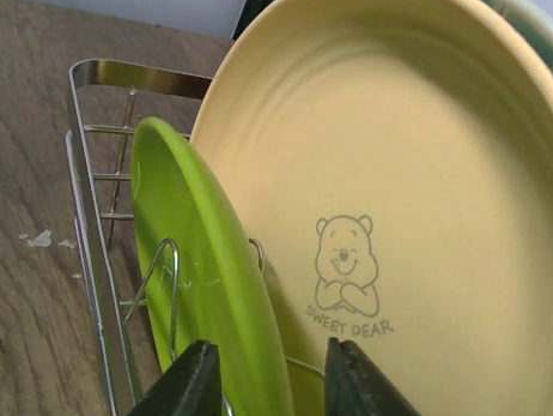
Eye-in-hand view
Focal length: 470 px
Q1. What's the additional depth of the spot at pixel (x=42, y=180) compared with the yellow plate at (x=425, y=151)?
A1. Around 157 mm, I think.

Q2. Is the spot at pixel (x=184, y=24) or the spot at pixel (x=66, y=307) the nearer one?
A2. Closer: the spot at pixel (x=66, y=307)

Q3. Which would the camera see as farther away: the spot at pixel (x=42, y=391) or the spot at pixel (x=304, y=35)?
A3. The spot at pixel (x=42, y=391), I'd say.

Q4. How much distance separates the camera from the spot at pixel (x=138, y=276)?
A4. Close to 278 mm.

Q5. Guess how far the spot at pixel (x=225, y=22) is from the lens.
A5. That's 696 mm.

